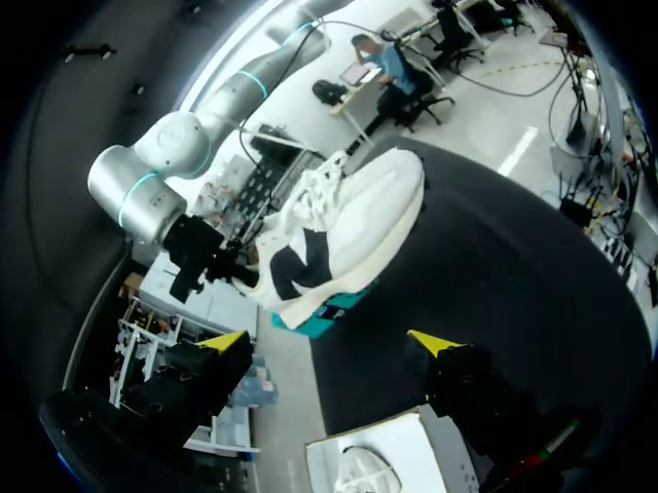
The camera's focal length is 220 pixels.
- pixel (397, 330) further than 1m from cam
- no
- How much is the distance from pixel (225, 165) to pixel (304, 159)? I need it in m. Tell me briefly.
- Somewhere around 1.21m.
- Say whether pixel (271, 381) sits closer to the lens than pixel (233, 258) does.
- no
